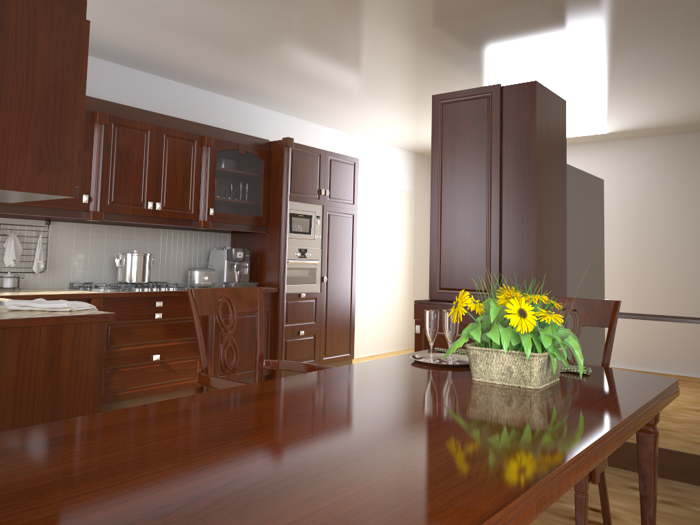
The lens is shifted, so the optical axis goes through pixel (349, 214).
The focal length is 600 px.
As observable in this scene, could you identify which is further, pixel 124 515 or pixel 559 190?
pixel 559 190

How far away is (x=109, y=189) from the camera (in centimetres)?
387

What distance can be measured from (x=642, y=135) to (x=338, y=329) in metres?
3.80

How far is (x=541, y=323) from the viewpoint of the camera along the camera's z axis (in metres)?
1.47

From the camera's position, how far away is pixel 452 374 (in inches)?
61.5

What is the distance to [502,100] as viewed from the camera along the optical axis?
12.7 ft

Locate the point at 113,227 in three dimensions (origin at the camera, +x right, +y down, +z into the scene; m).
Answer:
(-1.72, 0.10, 4.38)

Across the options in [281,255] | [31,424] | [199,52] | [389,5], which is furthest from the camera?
[281,255]

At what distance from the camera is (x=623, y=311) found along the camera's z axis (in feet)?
21.2

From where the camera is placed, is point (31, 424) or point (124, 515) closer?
point (124, 515)

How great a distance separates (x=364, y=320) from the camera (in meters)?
6.76

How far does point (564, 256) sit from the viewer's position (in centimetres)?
407

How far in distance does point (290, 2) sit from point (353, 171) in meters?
2.57

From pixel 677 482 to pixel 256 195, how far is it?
3.38 m

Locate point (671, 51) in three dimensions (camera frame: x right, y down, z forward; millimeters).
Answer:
(2075, -1049, 3898)

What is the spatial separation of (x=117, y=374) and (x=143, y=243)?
1136mm

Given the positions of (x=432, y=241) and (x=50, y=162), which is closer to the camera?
(x=50, y=162)

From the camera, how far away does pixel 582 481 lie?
5.11 feet

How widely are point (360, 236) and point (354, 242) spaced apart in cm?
104

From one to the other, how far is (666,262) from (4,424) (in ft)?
20.0

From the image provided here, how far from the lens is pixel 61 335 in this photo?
2221 mm

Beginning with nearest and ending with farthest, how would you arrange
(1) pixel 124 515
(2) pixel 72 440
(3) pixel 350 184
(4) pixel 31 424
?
(1) pixel 124 515
(2) pixel 72 440
(4) pixel 31 424
(3) pixel 350 184

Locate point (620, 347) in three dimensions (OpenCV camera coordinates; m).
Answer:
(2.88, 1.42, 6.44)
